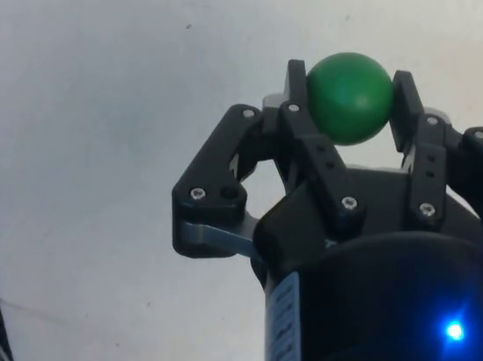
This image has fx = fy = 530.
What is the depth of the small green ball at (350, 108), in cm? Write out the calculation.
True span ≈ 3.6 cm
Opposite edges: (350, 53), (350, 144)
Span in pixels = 144 − 53 = 91 px
Depth = focal length × true span / span in pixels = 530 × 3.6 / 91 = 21.0 cm
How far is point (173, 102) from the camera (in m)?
0.424
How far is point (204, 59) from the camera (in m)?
0.402
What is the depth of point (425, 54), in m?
0.406
